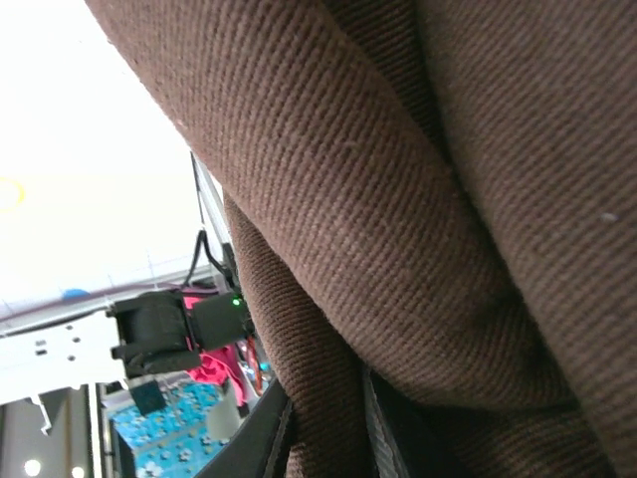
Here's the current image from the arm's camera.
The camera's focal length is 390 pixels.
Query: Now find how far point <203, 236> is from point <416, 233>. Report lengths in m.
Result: 0.489 m
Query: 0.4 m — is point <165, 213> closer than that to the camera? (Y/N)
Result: N
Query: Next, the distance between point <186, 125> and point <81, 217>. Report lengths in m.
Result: 0.686 m
